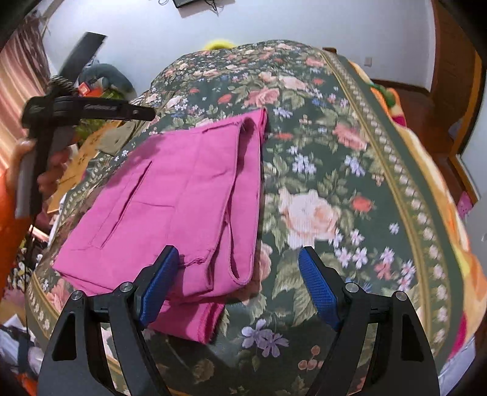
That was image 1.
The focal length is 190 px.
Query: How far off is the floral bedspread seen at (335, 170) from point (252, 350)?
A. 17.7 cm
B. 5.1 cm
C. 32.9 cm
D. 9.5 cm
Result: A
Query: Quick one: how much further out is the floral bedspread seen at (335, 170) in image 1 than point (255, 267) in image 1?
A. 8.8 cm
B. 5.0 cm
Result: B
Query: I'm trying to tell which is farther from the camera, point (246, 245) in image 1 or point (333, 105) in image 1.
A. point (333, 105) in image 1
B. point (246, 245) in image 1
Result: A
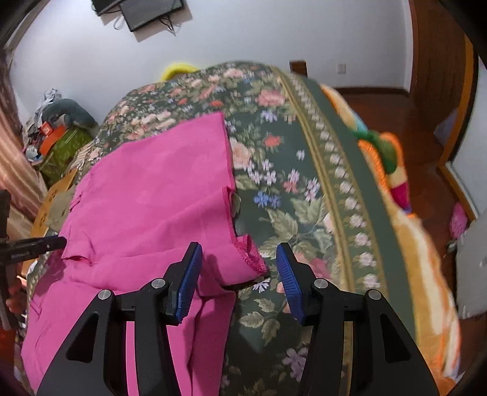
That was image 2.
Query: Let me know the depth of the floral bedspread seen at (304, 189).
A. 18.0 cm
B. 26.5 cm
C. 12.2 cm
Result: A
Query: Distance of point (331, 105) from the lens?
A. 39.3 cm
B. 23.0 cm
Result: B
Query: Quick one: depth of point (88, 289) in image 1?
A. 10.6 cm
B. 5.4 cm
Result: A
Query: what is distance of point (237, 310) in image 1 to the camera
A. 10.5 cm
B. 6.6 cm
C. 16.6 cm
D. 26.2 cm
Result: A
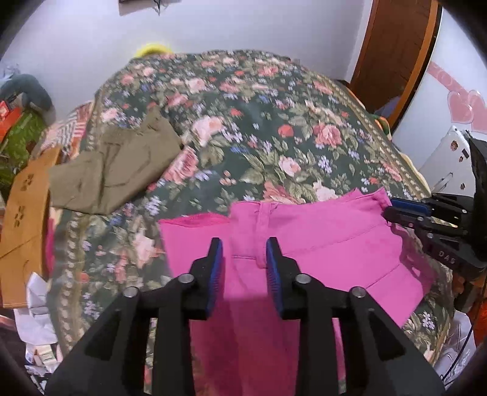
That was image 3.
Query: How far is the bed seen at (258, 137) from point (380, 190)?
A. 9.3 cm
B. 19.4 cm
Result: B
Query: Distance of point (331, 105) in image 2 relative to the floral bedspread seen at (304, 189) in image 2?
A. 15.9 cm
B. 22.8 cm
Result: A
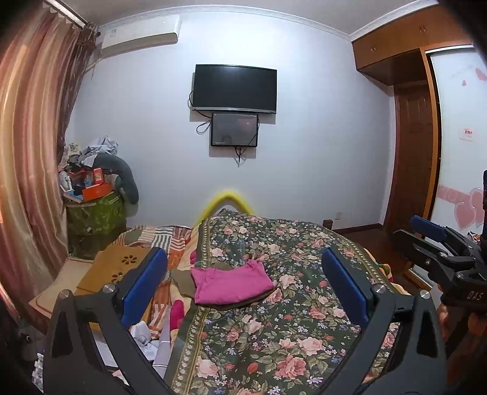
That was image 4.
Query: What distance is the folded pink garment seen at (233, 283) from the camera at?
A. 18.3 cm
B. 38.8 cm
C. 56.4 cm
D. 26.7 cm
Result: C
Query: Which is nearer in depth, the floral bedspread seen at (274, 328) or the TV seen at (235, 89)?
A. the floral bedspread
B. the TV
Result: A
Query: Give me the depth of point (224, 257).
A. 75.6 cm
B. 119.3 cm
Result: A
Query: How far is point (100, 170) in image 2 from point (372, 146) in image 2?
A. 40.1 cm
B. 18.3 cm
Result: A
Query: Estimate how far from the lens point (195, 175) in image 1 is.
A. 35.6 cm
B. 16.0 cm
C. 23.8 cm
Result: B
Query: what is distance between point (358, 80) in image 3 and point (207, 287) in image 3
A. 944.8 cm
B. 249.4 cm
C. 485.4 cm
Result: B
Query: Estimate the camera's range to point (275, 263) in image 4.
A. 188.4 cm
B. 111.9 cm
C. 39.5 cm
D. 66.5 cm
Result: D
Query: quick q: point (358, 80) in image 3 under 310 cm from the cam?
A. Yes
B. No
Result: A
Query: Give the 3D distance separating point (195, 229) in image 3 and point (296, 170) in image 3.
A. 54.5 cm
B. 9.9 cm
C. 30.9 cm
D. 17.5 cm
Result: D
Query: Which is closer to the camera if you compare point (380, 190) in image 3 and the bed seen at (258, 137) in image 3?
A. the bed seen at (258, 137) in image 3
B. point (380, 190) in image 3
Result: B
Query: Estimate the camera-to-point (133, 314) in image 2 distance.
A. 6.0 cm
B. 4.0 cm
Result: A
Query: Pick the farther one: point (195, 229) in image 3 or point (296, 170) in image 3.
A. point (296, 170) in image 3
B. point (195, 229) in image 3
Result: A
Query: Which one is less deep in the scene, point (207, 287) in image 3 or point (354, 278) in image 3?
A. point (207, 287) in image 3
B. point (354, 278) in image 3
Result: A
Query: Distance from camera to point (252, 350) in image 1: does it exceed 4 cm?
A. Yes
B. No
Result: A
